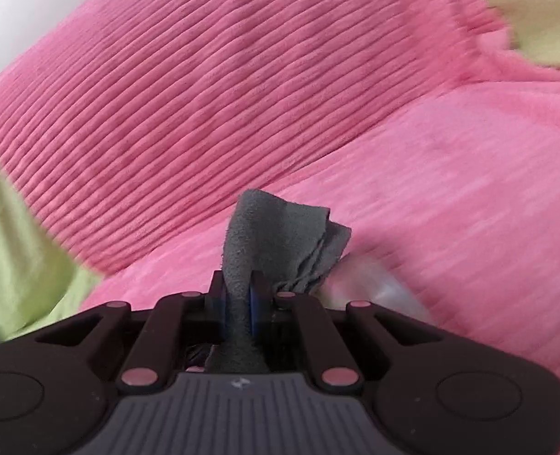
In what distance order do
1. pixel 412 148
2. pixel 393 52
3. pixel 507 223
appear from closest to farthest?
pixel 507 223, pixel 412 148, pixel 393 52

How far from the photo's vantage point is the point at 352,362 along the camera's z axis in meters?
0.065

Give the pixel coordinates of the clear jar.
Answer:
[375, 284]

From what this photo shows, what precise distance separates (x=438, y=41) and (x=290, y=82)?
0.798 feet

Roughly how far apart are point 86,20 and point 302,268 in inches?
20.34

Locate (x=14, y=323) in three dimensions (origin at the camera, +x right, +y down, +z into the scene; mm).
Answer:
(-630, 252, 618)

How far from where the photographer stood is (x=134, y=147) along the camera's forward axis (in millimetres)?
463

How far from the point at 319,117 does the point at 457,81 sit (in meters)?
0.231

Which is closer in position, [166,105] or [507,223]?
[507,223]

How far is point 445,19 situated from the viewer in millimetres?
393

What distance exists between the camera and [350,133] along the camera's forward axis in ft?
1.634

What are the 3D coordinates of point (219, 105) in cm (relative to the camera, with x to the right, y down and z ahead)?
(-8.4, -17.4, 45.9)

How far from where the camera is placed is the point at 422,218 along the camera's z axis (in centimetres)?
28.4

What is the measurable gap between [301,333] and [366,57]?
1.589ft

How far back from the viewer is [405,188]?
0.336 m

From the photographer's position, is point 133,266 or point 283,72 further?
point 133,266

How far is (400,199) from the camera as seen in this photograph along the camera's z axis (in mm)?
325

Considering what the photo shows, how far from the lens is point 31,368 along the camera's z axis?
0.158 feet
